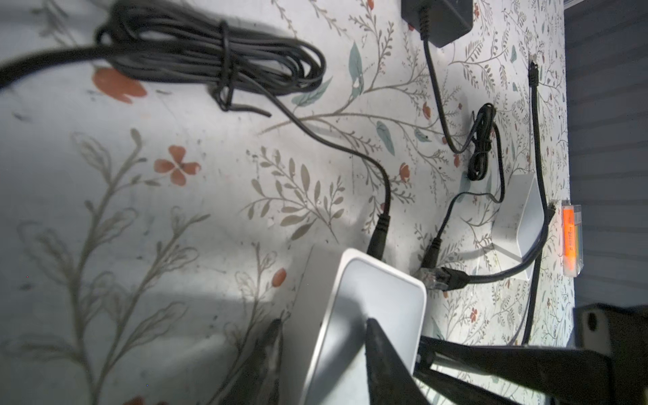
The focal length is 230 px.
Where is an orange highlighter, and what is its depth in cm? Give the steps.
Position in the image: (571, 242)
Edge pixels: (570, 205), (573, 277)
Span in pixels = sqrt((573 - 570)^2 + (277 - 205)^2) = 72 px
True span ≈ 13.8 cm
Distance = focal length * true span / span in pixels = 230 * 13.8 / 72 = 44.1 cm
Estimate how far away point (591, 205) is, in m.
0.54
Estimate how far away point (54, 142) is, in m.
0.06
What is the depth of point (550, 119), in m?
0.43
